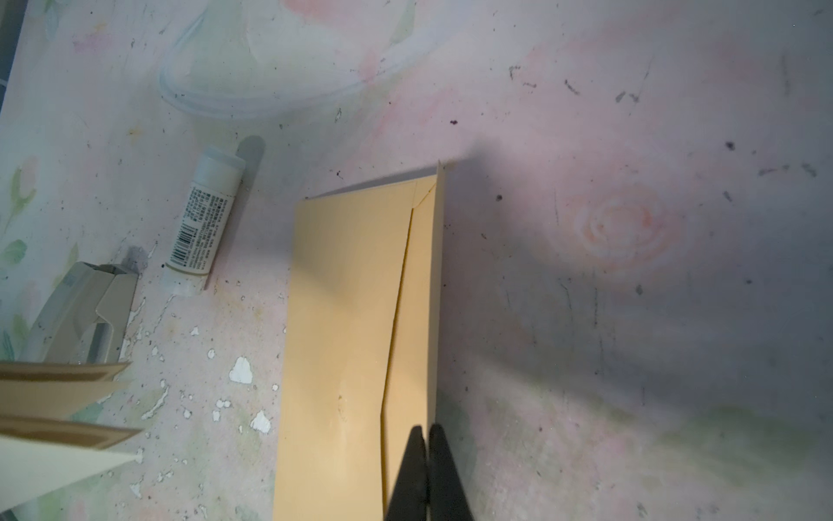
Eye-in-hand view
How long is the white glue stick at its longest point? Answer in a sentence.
At its longest, the white glue stick measures roughly 9.5 centimeters.

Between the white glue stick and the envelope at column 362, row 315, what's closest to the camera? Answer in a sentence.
When the white glue stick and the envelope at column 362, row 315 are compared by distance to the camera, the closer is the envelope.

